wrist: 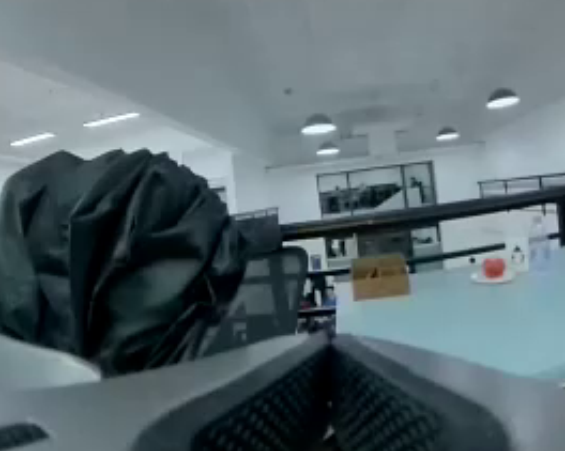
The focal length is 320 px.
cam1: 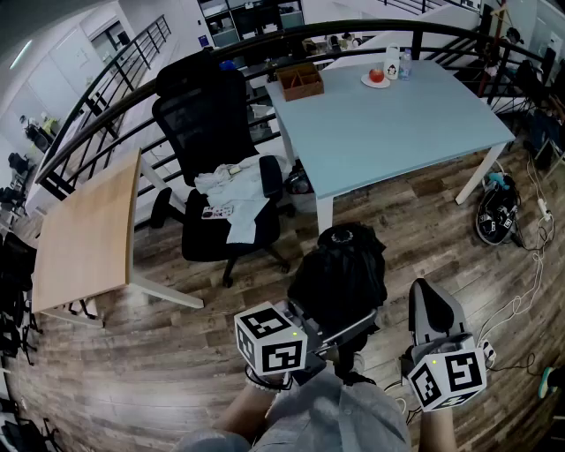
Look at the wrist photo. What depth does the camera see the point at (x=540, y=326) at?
Somewhere near 0.59 m.
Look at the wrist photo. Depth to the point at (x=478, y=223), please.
Looks like 6.15 m.
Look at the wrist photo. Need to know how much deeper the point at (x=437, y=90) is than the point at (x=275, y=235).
Estimated 4.15 m.
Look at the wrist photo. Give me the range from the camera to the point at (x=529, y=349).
Roughly 0.52 m.
